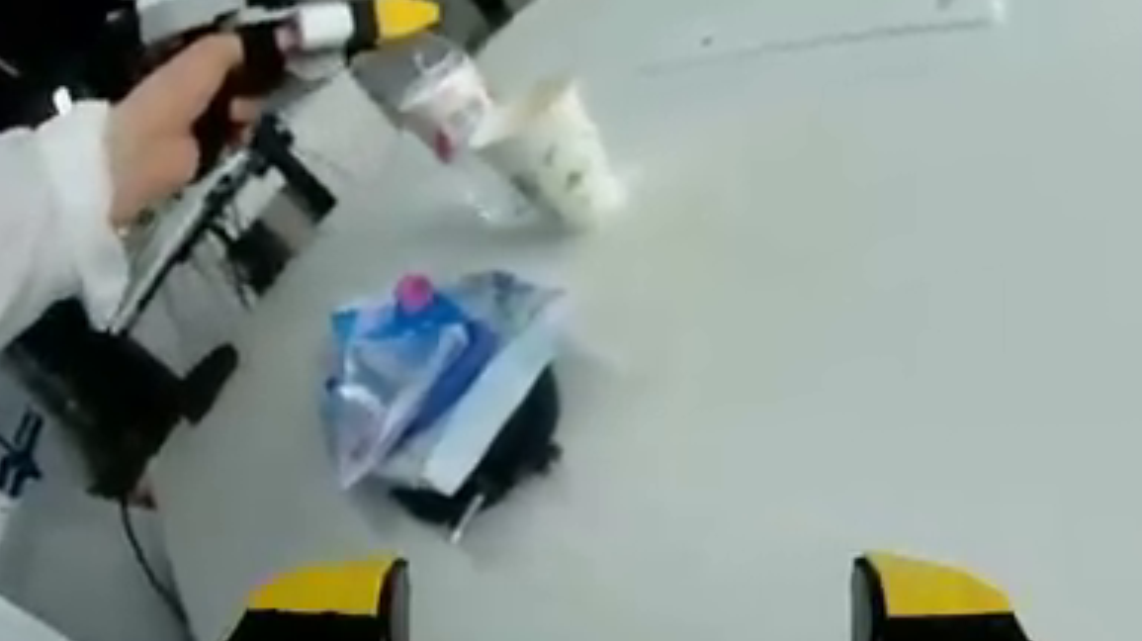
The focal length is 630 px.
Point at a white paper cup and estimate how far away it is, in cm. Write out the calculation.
Pixel: (538, 137)
Endpoints: (512, 181), (600, 138)
Apparent size = sqrt((600 - 512)**2 + (181 - 138)**2) = 98 px
True size ~ 5.7 cm
Distance = focal length * true size / apparent size = 630 * 5.7 / 98 = 36.6 cm
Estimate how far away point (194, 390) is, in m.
0.589
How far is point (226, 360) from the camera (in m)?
0.604
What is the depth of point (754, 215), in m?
0.312
